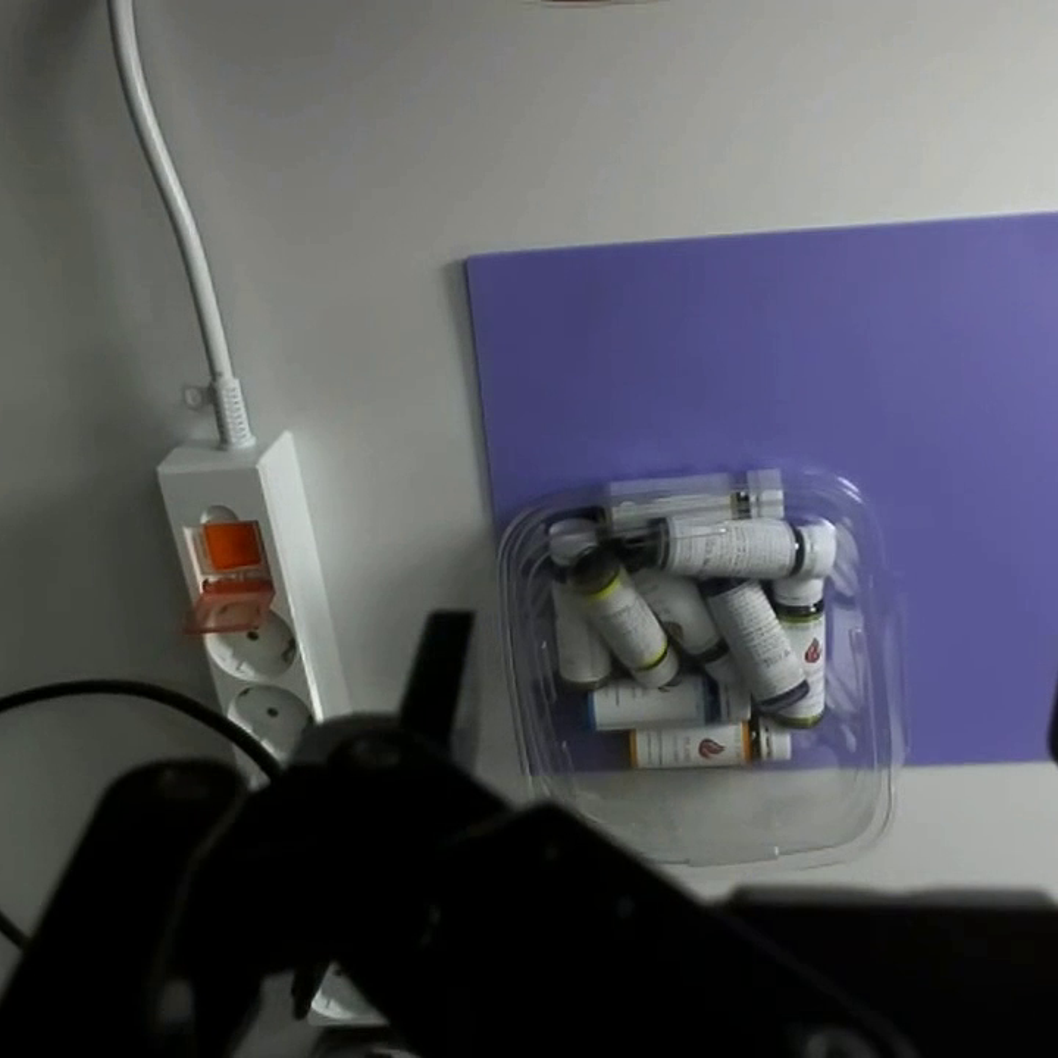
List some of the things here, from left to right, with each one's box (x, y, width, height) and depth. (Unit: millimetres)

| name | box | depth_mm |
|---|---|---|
| white power strip | [157, 433, 196, 327] | 480 |
| clear plastic container | [498, 470, 404, 398] | 539 |
| small white labeled vial | [548, 519, 66, 173] | 484 |
| small white labeled vial | [569, 548, 110, 140] | 446 |
| small white labeled vial | [589, 677, 162, 53] | 493 |
| small white labeled vial | [627, 517, 209, 62] | 438 |
| small white labeled vial | [629, 721, 163, 48] | 500 |
| small white labeled vial | [630, 566, 105, 116] | 469 |
| small white labeled vial | [699, 580, 109, 133] | 461 |
| small white labeled vial | [769, 579, 57, 148] | 468 |

